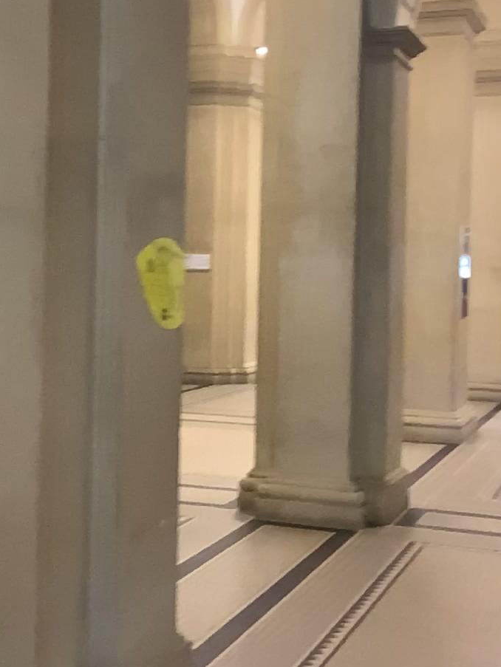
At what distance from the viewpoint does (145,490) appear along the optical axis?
160 inches

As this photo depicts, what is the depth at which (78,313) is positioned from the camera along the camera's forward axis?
374 centimetres

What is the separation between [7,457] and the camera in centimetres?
321

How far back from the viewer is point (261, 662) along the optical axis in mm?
4801

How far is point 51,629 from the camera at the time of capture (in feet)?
12.0

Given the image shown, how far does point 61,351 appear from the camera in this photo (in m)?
3.69

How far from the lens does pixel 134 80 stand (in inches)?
152
